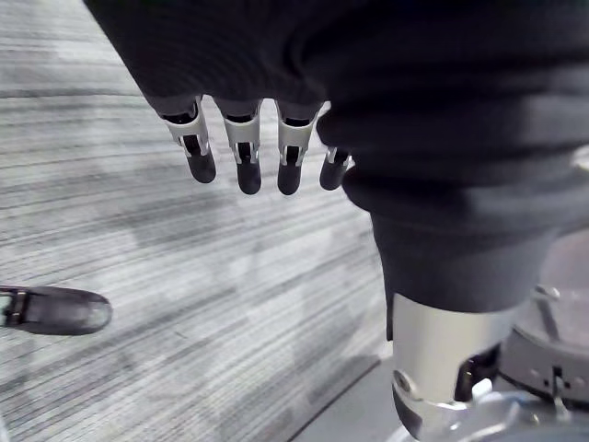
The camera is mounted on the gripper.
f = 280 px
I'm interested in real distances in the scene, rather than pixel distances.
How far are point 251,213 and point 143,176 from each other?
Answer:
~8.2 inches
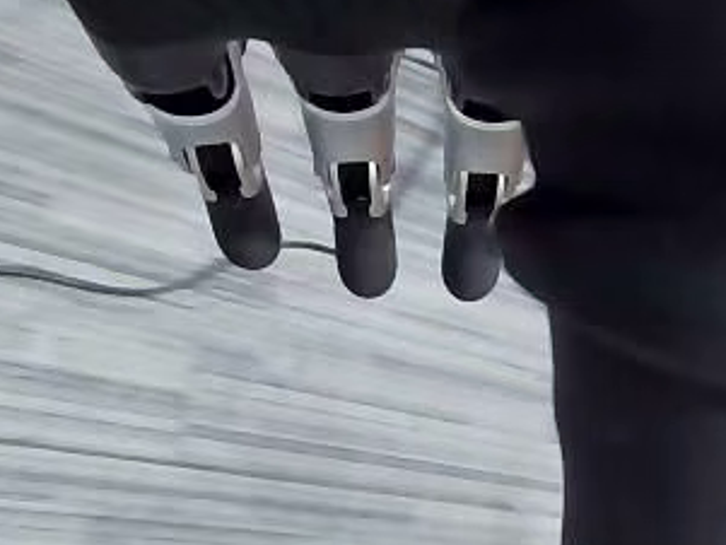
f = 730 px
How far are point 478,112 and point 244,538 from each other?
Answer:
~19.7 inches
